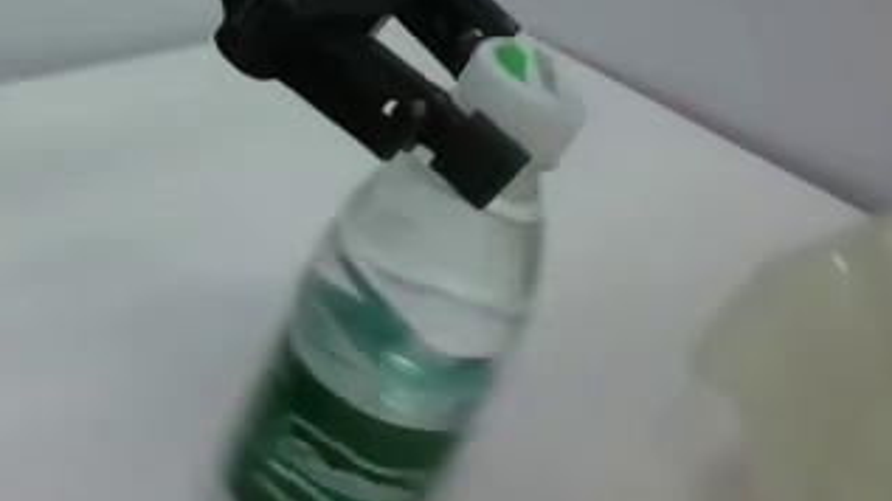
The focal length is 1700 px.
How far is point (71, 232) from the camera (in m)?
0.750
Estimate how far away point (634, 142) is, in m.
0.803
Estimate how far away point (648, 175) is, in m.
0.769
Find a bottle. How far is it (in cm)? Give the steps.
Location: (420, 282)
Edge pixels: (301, 283), (493, 384)
Span in pixels = sqrt((493 - 301)**2 + (384 - 283)**2) = 217 px
Physical span ~ 5.7 cm
Distance = focal length * physical span / span in pixels = 1700 * 5.7 / 217 = 44.7 cm
